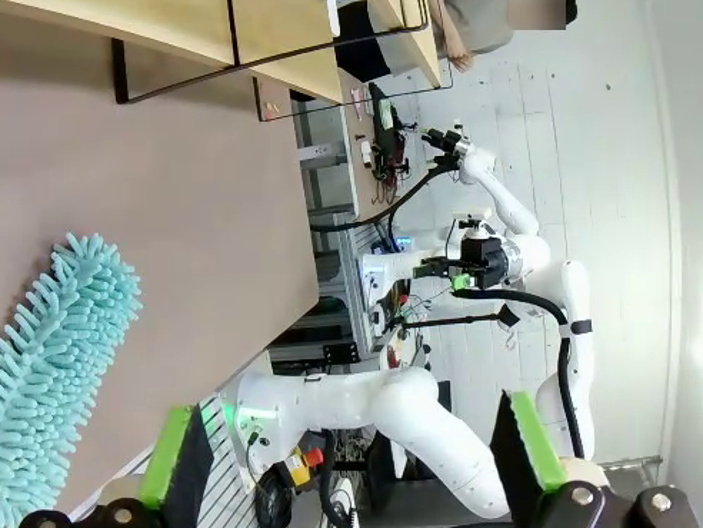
How far is the duster at pixel [36, 372] from where the picture was taken?

About 0.37 m

Which one is closer to the lens, the spot at pixel [275, 306] or the spot at pixel [553, 65], in this image?

The spot at pixel [275, 306]

what depth is the spot at pixel [646, 374] at

About 3.45 m

How much distance separates the camera from the spot at pixel [80, 218]?

About 0.48 m

Let me know whether the spot at pixel [673, 57] is farther from the camera than 1 m. Yes or no?

Yes

The spot at pixel [309, 259] is less than 0.66 m from camera, true? Yes or no?

No

Give me the depth of the spot at pixel [470, 385].

About 3.84 m

